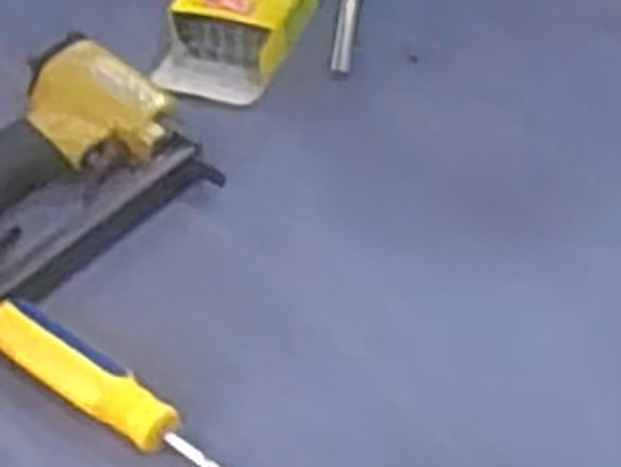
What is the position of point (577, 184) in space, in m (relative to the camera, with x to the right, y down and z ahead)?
(0.157, -0.029, 0.751)

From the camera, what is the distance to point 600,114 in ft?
2.602

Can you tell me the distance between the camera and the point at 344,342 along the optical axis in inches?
26.69

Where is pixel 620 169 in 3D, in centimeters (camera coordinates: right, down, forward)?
(18.6, -3.8, 76.1)

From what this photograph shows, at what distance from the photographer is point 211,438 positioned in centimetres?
64.0

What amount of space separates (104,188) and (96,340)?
122 mm

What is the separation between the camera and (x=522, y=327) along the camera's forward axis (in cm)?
68.2

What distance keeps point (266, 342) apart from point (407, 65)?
0.244 meters

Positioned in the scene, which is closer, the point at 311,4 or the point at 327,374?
the point at 327,374

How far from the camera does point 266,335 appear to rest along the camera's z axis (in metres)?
0.685

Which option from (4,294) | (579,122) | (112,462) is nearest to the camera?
(112,462)

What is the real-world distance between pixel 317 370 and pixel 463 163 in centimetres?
17.6

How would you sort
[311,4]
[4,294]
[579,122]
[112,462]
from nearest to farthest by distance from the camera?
[112,462] → [4,294] → [579,122] → [311,4]

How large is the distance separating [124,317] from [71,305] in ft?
0.099

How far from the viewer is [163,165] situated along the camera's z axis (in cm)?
77.1

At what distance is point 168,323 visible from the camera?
0.697 meters

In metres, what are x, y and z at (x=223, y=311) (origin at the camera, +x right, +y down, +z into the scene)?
(-0.046, 0.042, 0.701)

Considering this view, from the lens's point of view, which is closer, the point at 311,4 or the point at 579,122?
the point at 579,122

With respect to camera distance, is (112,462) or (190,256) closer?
(112,462)

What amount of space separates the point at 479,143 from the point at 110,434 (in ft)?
0.928

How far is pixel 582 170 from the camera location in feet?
2.493

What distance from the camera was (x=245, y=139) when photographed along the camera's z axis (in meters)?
0.814

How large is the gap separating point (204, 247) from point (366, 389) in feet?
0.475
